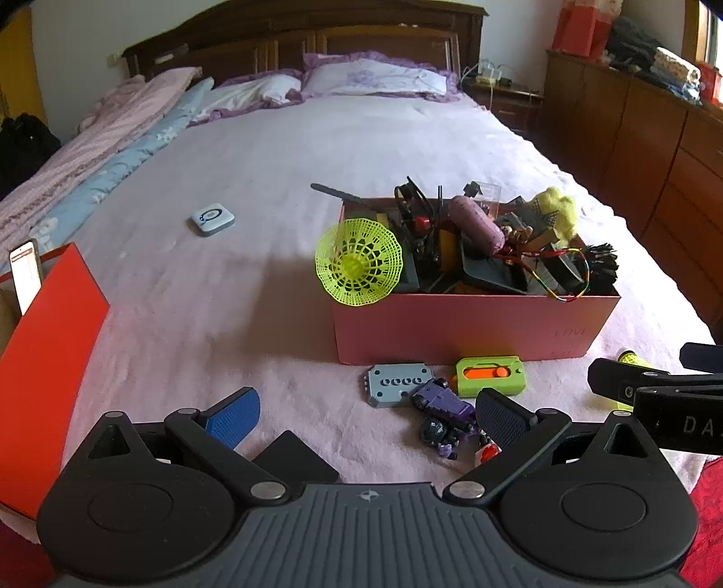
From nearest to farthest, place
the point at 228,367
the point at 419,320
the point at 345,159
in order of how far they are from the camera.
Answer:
the point at 419,320
the point at 228,367
the point at 345,159

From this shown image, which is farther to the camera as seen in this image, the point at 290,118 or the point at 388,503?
the point at 290,118

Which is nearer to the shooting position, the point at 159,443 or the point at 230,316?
the point at 159,443

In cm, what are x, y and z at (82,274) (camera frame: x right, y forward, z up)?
(-37.4, 32.0, 4.7)

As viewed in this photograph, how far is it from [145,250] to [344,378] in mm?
431

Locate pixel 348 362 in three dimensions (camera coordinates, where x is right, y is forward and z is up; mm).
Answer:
(-20, 325, -50)

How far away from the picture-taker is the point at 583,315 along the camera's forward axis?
27.9 centimetres

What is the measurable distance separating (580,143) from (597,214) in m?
1.26

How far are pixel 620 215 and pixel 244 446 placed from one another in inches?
66.57

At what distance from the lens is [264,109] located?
3.824 ft

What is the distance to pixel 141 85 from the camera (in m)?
1.17

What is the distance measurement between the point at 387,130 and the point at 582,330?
80.0 cm

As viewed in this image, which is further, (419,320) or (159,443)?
(419,320)

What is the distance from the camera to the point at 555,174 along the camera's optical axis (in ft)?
2.30

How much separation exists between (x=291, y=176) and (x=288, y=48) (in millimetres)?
1330

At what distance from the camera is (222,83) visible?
1365mm

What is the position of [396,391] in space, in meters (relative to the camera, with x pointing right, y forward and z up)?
(0.024, 0.299, -0.073)

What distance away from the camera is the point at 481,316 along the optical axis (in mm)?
278

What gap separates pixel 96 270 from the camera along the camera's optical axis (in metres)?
0.45

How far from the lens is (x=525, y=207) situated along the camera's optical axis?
32.1 cm

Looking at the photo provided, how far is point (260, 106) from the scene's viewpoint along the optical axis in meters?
1.18

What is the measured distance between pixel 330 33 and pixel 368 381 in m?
1.83

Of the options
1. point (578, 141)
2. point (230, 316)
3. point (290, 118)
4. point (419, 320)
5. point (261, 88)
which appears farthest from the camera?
point (578, 141)
